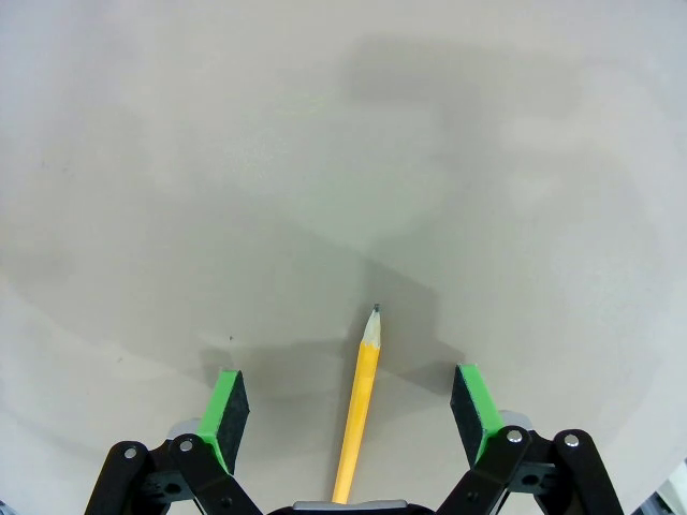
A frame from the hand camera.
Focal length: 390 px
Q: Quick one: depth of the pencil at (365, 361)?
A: 5.7 inches
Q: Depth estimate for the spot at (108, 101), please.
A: 4.5 inches
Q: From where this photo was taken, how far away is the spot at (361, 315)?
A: 5.7 inches
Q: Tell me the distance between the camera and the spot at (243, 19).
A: 4.2 inches
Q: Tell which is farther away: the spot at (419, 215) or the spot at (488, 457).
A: the spot at (419, 215)
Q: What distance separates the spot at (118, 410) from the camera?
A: 6.7 inches
